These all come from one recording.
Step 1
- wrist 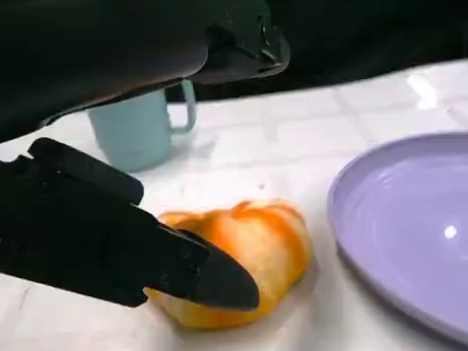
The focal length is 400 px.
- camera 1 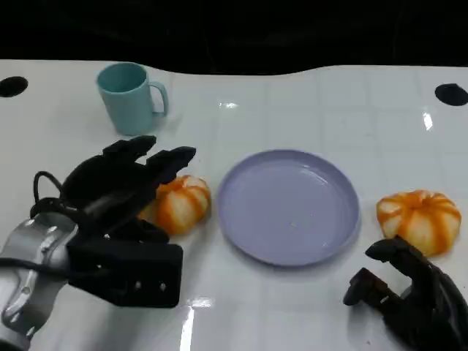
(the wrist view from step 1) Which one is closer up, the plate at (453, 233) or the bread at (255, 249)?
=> the bread
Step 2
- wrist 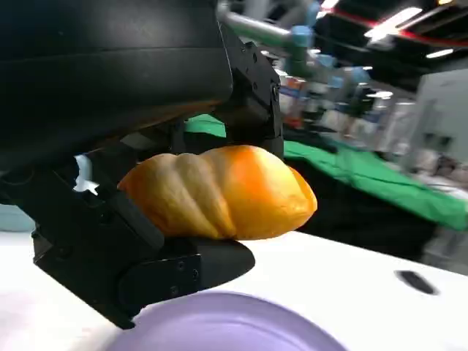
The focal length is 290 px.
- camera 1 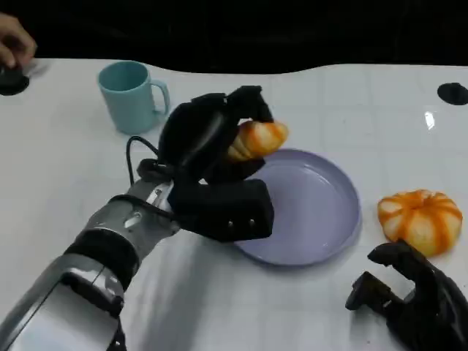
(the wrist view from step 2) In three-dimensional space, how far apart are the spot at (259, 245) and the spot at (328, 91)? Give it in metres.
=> 0.89 meters
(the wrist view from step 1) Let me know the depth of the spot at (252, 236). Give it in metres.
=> 0.22 meters
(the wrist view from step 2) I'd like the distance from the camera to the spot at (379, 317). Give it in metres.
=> 0.33 meters
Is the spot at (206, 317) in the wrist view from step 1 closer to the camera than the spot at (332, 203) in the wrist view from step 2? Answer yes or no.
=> yes
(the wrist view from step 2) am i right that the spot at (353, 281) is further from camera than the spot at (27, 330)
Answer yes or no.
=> yes
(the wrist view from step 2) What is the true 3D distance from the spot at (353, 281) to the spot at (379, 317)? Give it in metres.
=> 0.07 meters
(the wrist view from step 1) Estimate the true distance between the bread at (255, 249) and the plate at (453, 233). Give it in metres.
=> 0.14 meters
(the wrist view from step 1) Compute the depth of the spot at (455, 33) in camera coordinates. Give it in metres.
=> 0.73 meters
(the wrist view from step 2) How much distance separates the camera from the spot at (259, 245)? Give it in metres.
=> 0.43 meters
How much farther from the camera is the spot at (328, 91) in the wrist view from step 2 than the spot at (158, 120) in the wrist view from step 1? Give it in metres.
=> 0.74 meters
